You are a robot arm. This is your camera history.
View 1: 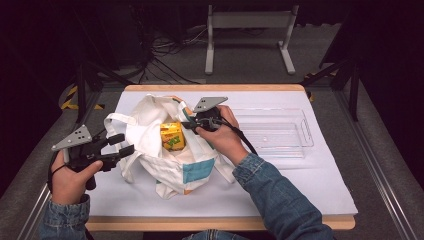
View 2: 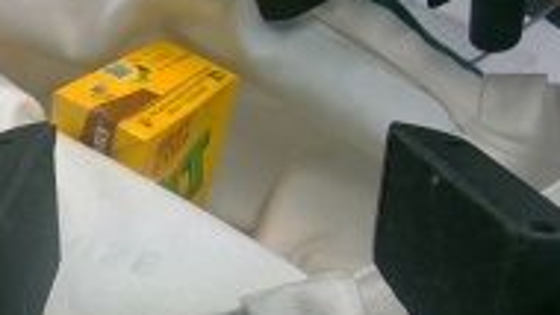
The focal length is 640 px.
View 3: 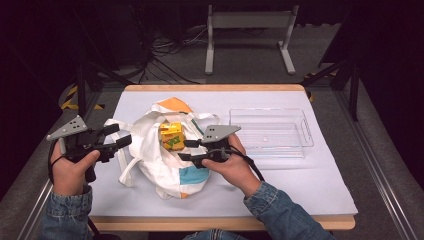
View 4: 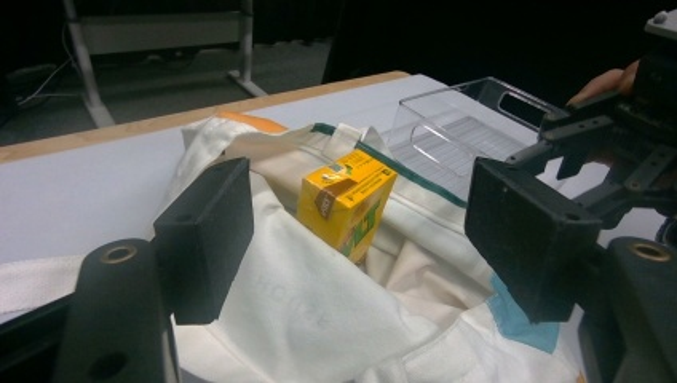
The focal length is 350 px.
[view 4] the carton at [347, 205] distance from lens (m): 0.222
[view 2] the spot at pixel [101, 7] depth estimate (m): 0.245
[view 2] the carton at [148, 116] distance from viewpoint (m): 0.218
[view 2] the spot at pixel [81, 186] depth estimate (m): 0.194
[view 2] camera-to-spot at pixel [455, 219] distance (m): 0.092
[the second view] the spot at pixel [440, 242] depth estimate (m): 0.096
